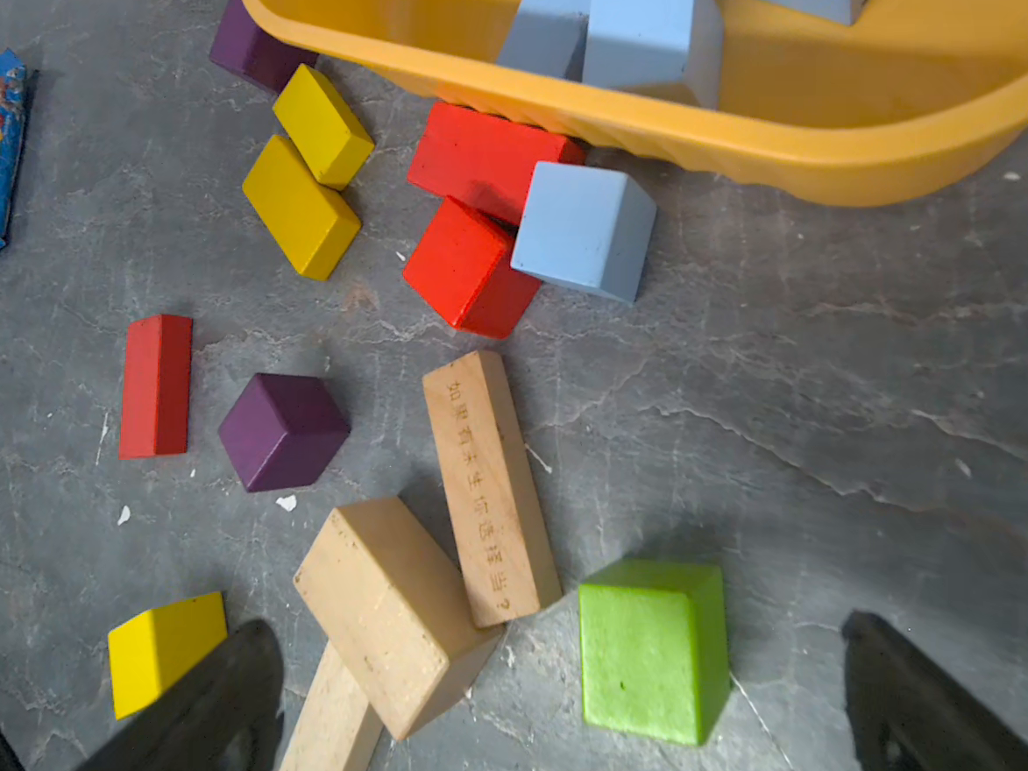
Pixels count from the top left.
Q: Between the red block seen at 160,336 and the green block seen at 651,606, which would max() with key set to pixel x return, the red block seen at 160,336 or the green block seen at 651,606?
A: the green block
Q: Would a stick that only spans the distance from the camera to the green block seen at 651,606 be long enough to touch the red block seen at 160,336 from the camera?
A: no
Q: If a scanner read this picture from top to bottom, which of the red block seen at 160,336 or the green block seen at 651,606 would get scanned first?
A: the red block
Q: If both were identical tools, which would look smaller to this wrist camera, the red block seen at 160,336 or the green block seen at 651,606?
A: the red block
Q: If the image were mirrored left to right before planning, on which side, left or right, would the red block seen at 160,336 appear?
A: right
